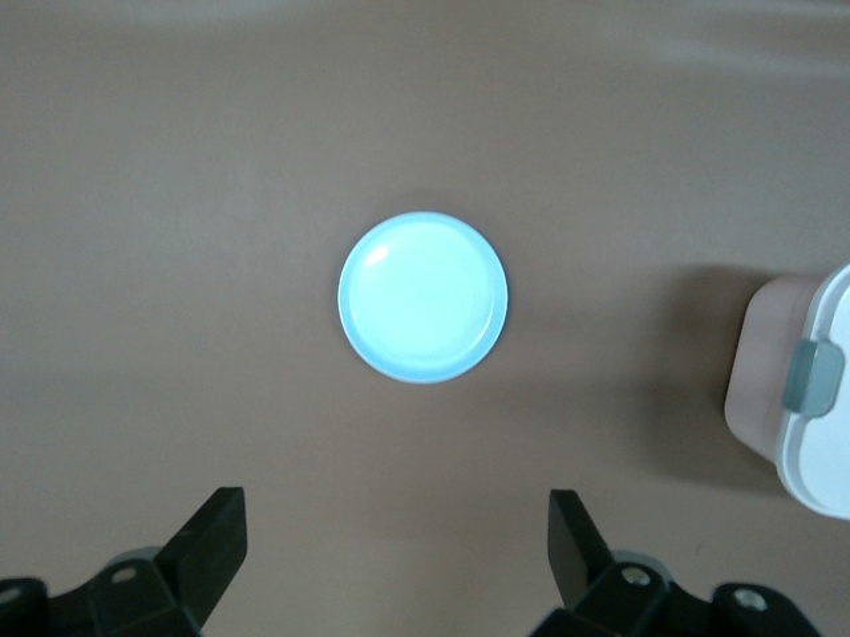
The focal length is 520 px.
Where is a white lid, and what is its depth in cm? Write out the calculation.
Pixel: (813, 451)
Endpoints: (813, 299), (813, 508)
Span in pixels = 508 - 299 = 209 px
Physical span ≈ 18.8 cm
Distance = focal length · physical span / span in pixels = 520 · 18.8 / 209 = 46.8 cm
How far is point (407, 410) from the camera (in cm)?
59.8
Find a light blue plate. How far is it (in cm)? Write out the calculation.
Pixel: (423, 285)
Endpoints: (422, 212), (422, 382)
Span in pixels = 382 - 212 = 170 px
Physical span ≈ 18.8 cm
Distance = focal length · physical span / span in pixels = 520 · 18.8 / 170 = 57.5 cm
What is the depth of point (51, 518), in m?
0.61
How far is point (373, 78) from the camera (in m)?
0.56
